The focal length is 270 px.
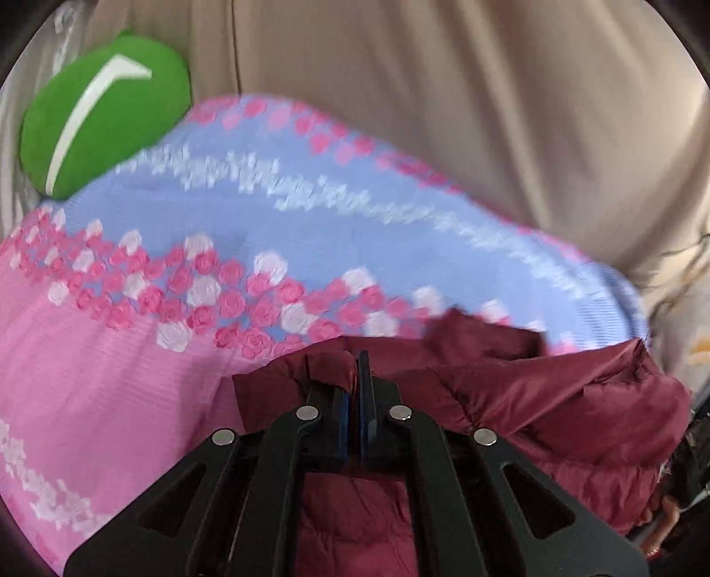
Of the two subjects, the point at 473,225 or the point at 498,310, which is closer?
the point at 498,310

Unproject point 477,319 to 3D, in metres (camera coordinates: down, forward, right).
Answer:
(0.036, 0.315, 0.153)

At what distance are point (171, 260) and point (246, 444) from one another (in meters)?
0.255

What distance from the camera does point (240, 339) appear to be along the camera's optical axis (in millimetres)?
227

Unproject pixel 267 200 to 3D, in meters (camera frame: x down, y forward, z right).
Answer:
(-0.119, 0.338, -0.113)

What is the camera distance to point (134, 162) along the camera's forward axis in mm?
276

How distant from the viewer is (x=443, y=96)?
31.0cm

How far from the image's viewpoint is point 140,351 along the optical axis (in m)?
0.183

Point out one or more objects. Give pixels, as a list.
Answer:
- dark red jacket (555,400)
- green cushion (102,116)

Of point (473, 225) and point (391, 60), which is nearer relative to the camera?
point (391, 60)

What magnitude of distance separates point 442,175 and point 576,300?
375mm

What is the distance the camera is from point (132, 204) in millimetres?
264

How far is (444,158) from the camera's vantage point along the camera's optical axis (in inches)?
16.01

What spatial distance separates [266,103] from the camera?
339mm

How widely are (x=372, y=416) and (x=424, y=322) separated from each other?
24.4cm

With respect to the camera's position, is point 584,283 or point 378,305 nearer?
point 378,305

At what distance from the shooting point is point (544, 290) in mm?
394

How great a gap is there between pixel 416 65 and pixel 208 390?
450 mm
